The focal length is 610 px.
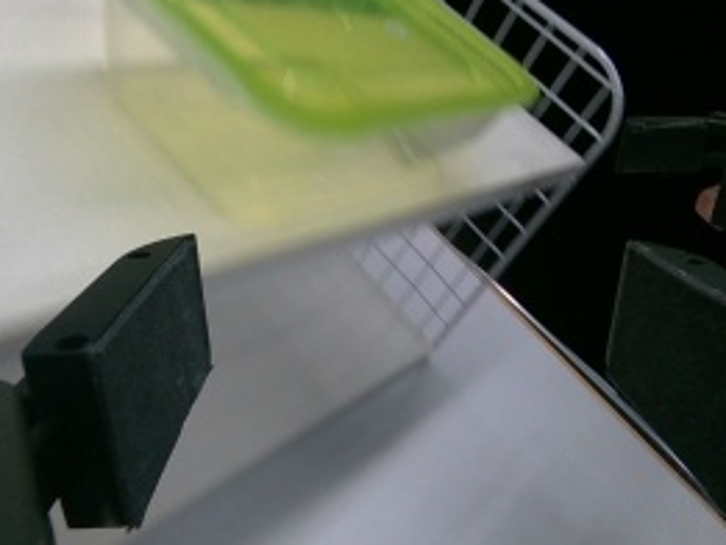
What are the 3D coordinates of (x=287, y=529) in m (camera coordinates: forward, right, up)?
(0.340, -0.043, -0.147)

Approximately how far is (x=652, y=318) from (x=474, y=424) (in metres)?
0.39

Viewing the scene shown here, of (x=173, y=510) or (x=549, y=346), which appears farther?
(x=549, y=346)

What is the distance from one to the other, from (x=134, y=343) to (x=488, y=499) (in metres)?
0.39

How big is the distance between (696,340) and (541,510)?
1.305ft

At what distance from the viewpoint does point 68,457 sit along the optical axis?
74mm

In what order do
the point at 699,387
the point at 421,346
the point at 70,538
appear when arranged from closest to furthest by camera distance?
the point at 699,387 → the point at 70,538 → the point at 421,346

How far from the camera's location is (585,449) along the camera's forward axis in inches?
19.93

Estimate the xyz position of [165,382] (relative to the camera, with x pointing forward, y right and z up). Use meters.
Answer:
(0.090, -0.030, -0.017)

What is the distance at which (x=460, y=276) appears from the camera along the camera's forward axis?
570 mm

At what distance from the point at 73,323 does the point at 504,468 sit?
42.5cm

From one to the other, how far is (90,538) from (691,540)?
45.8 centimetres

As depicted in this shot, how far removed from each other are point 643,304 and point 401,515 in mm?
322

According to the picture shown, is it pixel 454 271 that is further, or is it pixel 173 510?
pixel 454 271

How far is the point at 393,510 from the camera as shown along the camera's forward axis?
381mm

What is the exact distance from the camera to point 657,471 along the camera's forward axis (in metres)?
0.53

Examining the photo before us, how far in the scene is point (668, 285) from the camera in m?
0.09

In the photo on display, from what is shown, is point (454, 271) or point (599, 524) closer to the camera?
point (599, 524)

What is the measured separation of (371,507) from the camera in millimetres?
376

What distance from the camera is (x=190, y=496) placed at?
0.32 m

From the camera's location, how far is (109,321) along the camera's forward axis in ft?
0.25

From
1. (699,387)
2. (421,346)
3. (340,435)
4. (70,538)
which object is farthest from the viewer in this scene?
(421,346)

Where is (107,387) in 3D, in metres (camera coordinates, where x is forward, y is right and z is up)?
(0.072, -0.031, -0.014)
